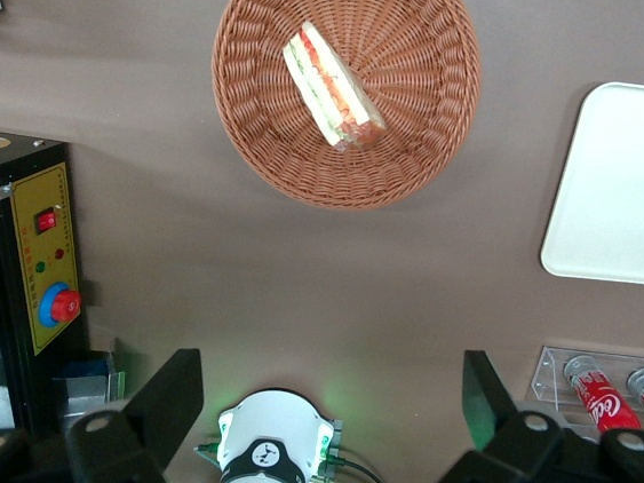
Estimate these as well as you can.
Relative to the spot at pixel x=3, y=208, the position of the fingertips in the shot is lower.
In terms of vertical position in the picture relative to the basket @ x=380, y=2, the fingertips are further down.
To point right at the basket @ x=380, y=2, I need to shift 3cm to the right and 23cm up.
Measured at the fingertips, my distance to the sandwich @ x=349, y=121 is 30cm.
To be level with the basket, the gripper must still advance 37cm.
